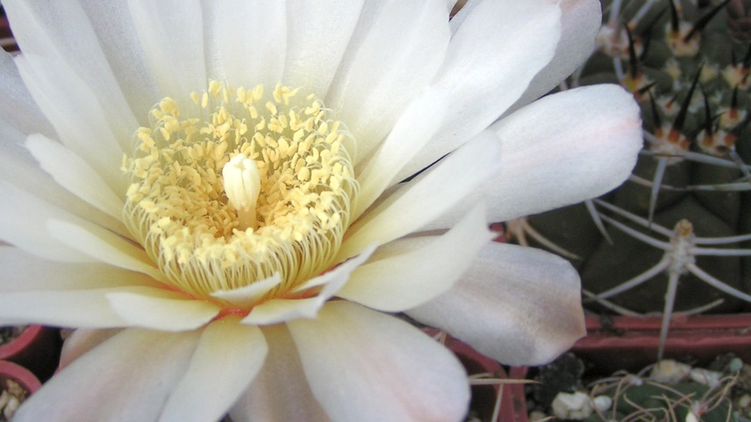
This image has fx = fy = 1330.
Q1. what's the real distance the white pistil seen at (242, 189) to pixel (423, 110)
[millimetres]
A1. I'd say 23 mm.

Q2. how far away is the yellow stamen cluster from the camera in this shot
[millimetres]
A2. 144 mm.

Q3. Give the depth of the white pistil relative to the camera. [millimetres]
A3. That's 138 mm.

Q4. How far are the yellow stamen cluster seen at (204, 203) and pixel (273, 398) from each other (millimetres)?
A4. Around 30 mm.

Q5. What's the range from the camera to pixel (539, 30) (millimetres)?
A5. Somewhere near 124 mm.

